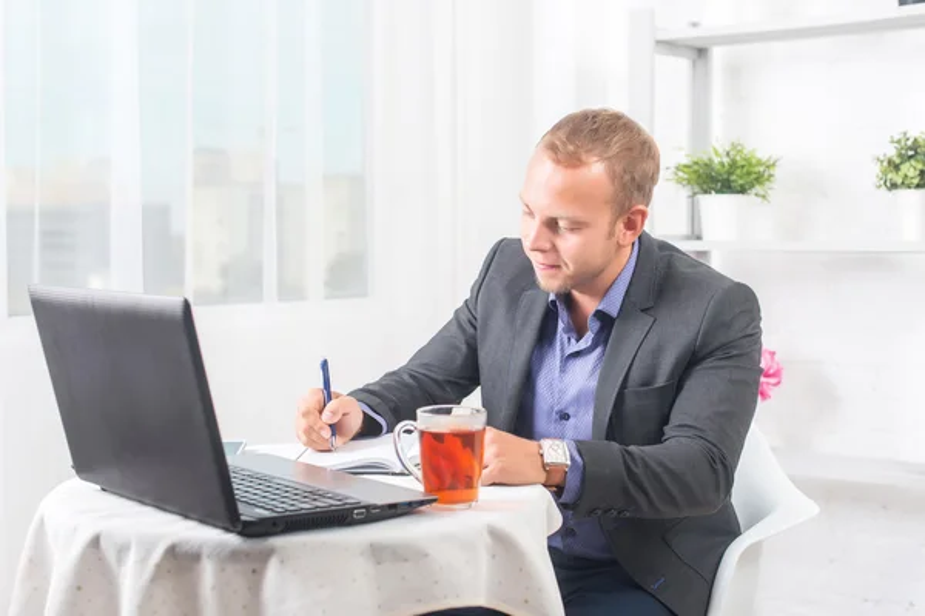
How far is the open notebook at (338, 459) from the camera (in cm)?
316.1
